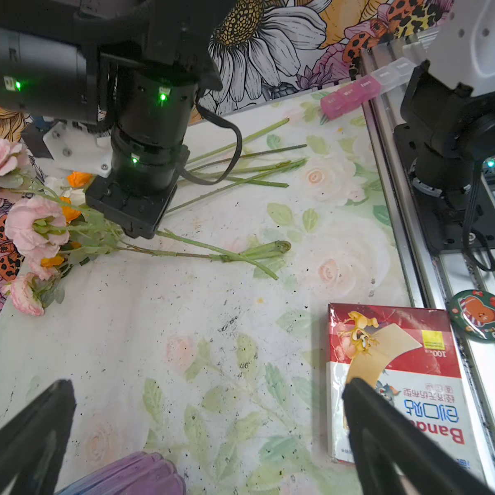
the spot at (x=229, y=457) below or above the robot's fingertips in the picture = below
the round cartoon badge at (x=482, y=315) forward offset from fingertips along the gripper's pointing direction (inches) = 6.0
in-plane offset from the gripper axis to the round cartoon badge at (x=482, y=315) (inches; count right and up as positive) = (+10.9, -4.0)
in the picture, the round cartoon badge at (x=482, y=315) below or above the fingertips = above
